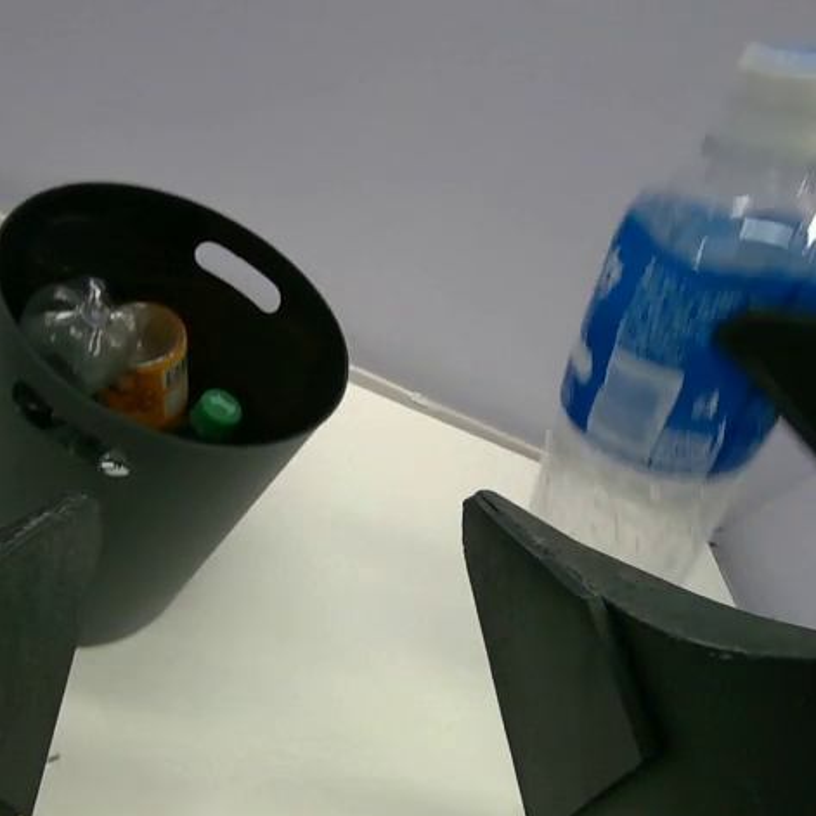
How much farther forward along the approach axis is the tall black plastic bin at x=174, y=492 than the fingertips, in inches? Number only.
3.8
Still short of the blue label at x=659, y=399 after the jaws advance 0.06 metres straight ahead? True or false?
False.
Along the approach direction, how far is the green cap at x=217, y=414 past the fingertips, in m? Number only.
0.197
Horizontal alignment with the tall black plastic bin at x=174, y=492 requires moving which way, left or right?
left
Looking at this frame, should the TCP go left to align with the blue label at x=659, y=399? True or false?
False.
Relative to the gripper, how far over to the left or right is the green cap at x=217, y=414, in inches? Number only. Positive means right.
-2.0
